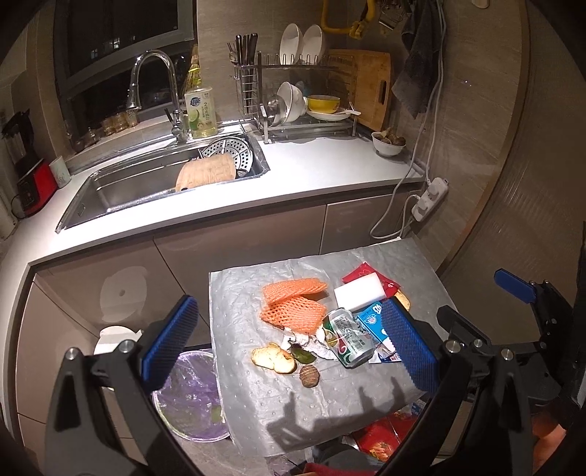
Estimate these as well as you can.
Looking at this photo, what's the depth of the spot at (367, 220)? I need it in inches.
Roughly 26.0 in.
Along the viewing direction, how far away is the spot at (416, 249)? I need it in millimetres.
Roughly 587 mm.
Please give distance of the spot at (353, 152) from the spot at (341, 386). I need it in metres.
Roughly 0.655 m.
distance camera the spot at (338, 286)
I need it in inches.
Roughly 20.0 in.
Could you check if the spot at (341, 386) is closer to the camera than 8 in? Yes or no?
No.
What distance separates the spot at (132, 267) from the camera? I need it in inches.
Roughly 20.1 in.
